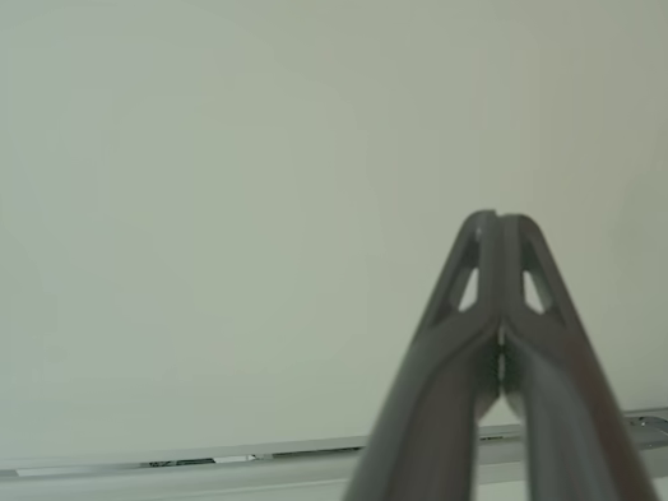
Q1. How far does the surface at (x=441, y=144) lie from the point of view of this shot in millimetres? Just the number.
A1. 761

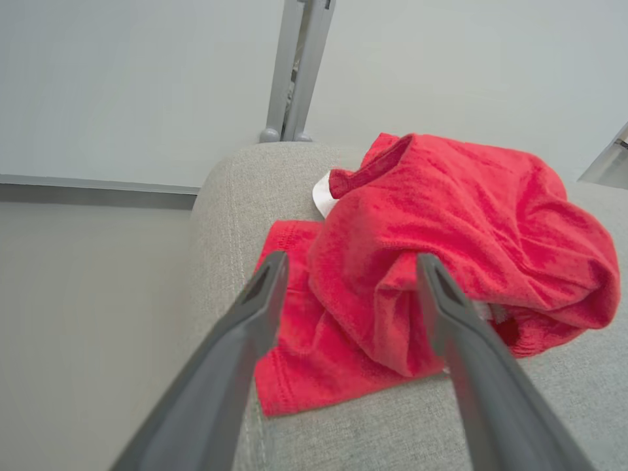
Q2. How far does the surface at (x=61, y=140) lie from the point of view of this shot in millimetres? Just the number.
A2. 635

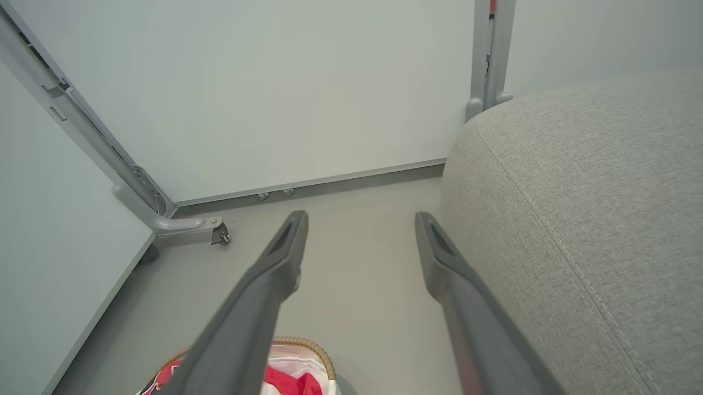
Q3. How far does the surface at (x=215, y=28) lie from the point of view of this shot in millimetres? Just the number.
A3. 571

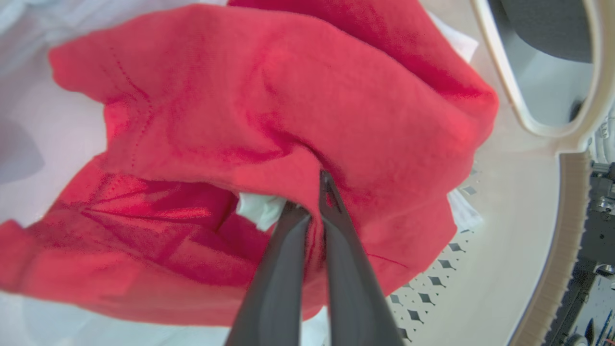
Q4. How far does the surface at (x=524, y=28) lie from the point of view of this shot in millimetres? Just the number.
A4. 247

